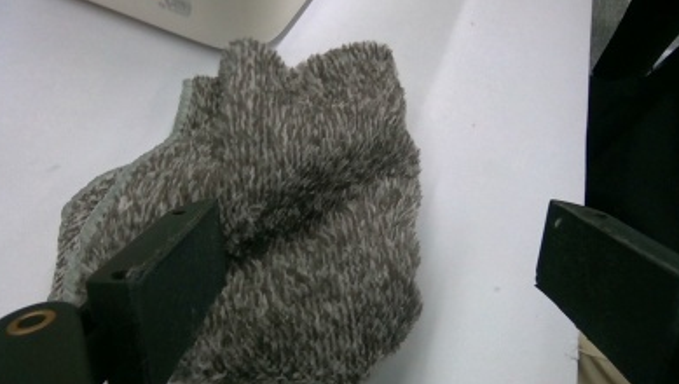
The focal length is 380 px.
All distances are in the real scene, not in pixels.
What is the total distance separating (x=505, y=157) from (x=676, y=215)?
16.2 centimetres

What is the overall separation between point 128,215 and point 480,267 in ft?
0.49

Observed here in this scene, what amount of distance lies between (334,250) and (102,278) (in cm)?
8.7

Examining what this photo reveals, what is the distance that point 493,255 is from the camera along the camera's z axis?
0.18m

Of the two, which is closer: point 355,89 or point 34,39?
point 355,89

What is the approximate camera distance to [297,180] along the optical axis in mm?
135

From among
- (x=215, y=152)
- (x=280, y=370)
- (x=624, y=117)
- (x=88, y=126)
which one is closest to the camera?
(x=280, y=370)

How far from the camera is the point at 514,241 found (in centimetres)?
18.4

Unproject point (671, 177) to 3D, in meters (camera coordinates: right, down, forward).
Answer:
(0.247, -0.011, 0.274)

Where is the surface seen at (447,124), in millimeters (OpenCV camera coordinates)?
(62, -38, 214)

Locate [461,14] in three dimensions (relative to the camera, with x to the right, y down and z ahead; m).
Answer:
(0.084, -0.122, 0.258)

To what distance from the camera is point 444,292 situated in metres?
0.17

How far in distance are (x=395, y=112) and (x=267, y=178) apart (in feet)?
0.21

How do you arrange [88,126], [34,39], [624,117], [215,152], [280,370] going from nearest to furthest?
[280,370] → [215,152] → [88,126] → [34,39] → [624,117]

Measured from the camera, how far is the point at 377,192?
0.16 metres

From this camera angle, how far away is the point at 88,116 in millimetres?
198

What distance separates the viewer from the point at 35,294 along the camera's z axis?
0.16 metres

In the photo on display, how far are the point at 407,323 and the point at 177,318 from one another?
88 millimetres

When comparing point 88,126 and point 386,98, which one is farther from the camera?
point 88,126

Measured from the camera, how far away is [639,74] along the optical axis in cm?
49.4

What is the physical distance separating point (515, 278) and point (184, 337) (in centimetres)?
15.2

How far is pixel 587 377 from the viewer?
15.8cm
